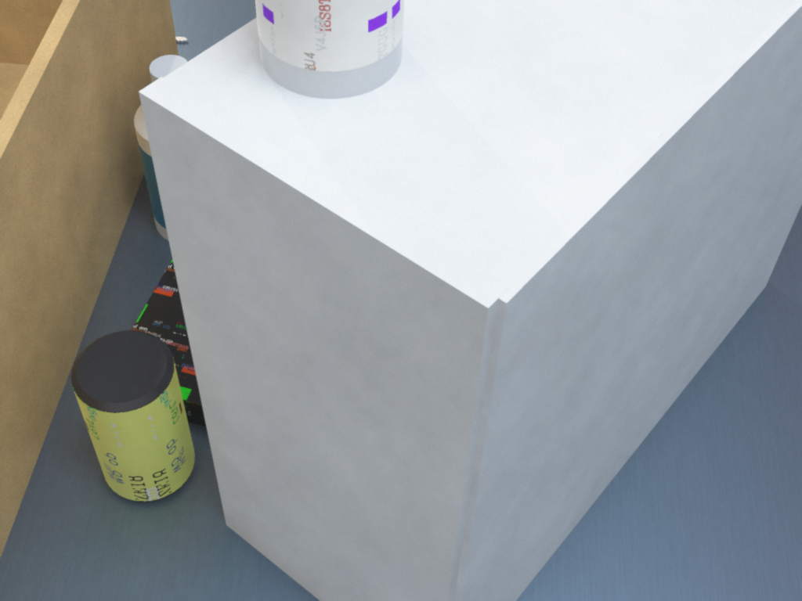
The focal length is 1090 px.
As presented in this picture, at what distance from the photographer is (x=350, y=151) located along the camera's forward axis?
45.0 cm

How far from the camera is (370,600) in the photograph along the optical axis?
2.196 ft

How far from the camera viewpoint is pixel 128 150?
37.05 inches

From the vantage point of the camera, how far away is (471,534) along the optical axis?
0.539m

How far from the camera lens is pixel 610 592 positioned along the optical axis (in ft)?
2.440

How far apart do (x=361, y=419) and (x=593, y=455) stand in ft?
0.733

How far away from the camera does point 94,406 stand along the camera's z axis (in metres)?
0.688

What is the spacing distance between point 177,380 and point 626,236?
0.354 metres

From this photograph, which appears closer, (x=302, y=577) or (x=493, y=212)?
(x=493, y=212)

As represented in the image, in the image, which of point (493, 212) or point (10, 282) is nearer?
point (493, 212)

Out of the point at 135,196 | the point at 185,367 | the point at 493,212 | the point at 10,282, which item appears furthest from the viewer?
the point at 135,196

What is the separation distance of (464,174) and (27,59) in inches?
30.47

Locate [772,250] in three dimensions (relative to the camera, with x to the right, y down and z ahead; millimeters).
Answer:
(292, -39, 854)

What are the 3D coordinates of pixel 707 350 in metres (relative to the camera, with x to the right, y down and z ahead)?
(0.240, 0.040, 0.851)

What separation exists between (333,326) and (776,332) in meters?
0.532

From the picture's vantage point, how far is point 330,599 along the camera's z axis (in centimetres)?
71.8

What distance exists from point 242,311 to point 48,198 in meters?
0.300

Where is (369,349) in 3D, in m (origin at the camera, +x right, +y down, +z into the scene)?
(-0.014, 0.021, 0.475)

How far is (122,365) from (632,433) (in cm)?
35.4

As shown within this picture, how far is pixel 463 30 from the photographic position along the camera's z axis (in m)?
0.505

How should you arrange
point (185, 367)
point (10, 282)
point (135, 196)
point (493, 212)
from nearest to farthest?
point (493, 212) < point (10, 282) < point (185, 367) < point (135, 196)

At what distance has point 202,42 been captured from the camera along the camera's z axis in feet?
3.676
